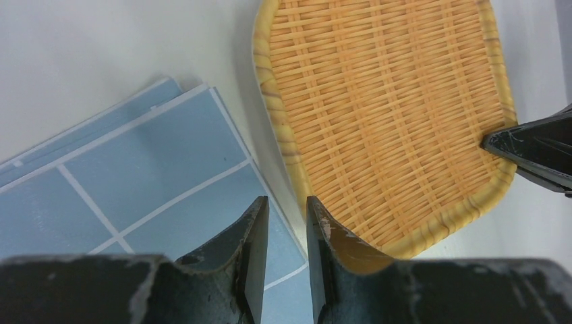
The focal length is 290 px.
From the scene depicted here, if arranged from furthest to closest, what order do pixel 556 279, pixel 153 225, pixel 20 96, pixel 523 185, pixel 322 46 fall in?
1. pixel 523 185
2. pixel 322 46
3. pixel 153 225
4. pixel 20 96
5. pixel 556 279

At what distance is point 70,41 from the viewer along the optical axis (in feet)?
0.440

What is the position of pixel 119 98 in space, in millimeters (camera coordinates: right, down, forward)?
(-86, -32, 145)

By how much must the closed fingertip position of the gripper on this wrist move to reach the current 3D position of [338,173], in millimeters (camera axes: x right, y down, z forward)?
(34, -12, 43)

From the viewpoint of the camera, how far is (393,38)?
0.668ft

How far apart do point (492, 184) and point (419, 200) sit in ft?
0.242

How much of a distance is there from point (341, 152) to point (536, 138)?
15.7 centimetres

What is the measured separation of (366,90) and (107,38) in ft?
0.499

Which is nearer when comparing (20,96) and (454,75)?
(20,96)

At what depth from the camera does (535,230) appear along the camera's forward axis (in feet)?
1.203

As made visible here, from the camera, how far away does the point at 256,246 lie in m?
0.097

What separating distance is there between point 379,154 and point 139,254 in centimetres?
16.2

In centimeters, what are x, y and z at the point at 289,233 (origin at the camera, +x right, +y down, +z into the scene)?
(-0.1, 4.8, 19.7)

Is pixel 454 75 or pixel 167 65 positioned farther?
pixel 454 75

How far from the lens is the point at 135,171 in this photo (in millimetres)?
152

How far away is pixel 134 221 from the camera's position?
154mm

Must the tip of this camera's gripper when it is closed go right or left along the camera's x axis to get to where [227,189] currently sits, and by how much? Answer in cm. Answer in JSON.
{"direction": "left", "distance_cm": 3.5}

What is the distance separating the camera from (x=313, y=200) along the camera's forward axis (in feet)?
0.420

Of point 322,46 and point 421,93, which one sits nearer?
point 322,46

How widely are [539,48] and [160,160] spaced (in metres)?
0.404

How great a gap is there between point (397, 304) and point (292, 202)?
0.529 ft

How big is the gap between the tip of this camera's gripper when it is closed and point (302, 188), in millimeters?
20

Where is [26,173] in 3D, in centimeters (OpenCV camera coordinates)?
(-12.1, 0.5, 13.2)

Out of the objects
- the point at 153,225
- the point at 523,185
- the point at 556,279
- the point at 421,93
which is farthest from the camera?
the point at 523,185

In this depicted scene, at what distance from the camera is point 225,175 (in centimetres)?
17.1

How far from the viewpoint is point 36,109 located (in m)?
0.131

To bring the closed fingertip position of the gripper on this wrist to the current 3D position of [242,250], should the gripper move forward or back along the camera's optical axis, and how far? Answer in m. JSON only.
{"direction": "back", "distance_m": 0.071}
